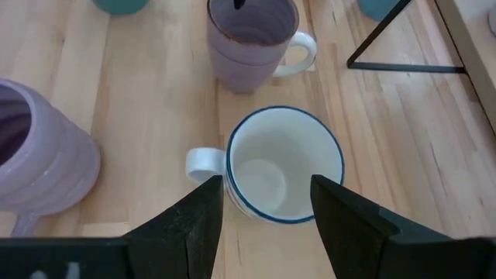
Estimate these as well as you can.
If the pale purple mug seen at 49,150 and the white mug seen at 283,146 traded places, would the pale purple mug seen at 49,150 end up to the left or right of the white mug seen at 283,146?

right

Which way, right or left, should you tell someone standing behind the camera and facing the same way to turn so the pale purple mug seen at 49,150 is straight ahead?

left

